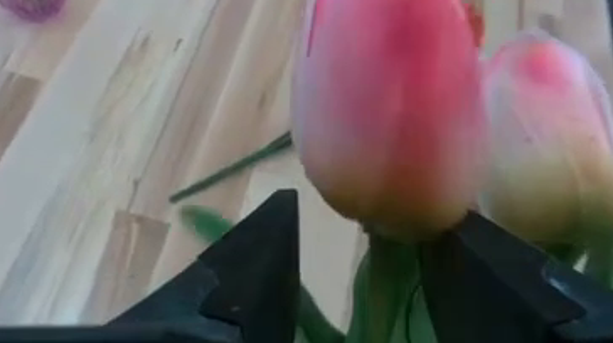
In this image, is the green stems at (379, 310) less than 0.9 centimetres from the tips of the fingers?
No
